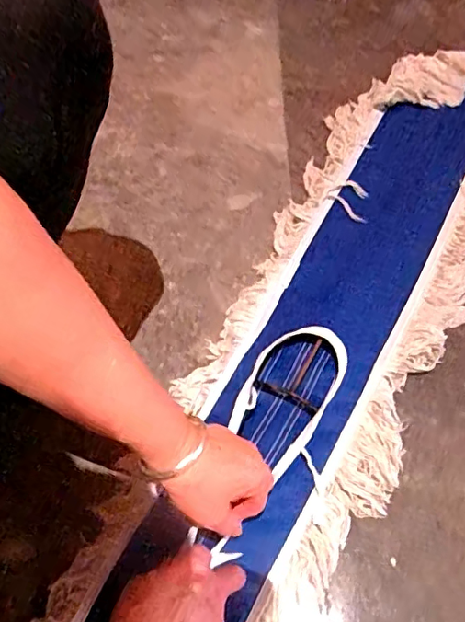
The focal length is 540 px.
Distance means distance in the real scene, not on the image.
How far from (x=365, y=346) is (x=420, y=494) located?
0.576 ft

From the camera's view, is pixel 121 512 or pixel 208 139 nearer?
pixel 121 512

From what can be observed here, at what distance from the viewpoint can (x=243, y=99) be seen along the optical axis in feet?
2.79

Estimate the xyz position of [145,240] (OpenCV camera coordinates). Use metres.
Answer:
(-0.107, -0.081, 0.733)

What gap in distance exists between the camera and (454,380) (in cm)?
61.0

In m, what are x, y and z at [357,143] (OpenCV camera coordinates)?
(0.167, -0.211, 0.762)

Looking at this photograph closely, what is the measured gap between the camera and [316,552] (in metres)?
0.52

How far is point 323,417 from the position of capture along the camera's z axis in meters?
0.58

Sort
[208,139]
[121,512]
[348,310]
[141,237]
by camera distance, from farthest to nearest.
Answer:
[208,139], [141,237], [348,310], [121,512]

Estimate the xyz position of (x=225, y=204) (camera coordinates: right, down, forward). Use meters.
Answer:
(-0.006, -0.129, 0.752)

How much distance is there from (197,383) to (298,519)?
0.19m

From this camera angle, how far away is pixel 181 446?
39.8cm

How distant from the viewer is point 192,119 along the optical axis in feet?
2.72

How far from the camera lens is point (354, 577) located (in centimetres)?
50.9

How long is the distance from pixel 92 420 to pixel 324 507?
29.1 cm

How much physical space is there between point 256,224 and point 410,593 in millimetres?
477

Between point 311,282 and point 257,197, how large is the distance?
0.15 meters

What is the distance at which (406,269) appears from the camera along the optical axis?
664 millimetres

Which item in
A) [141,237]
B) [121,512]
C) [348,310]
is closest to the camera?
[121,512]

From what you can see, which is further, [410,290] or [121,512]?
[410,290]

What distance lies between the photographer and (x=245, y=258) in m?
0.71

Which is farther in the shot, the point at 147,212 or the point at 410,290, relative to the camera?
the point at 147,212

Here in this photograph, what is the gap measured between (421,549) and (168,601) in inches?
11.41
